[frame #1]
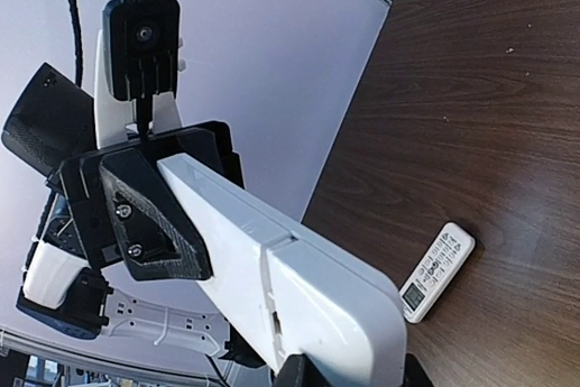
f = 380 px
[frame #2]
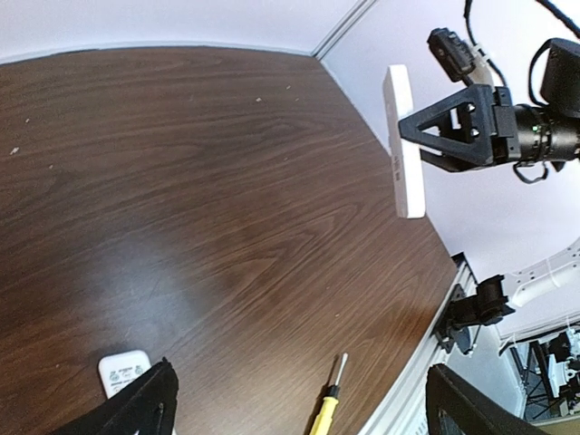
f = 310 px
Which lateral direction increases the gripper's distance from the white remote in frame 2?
right
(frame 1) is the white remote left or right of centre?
right
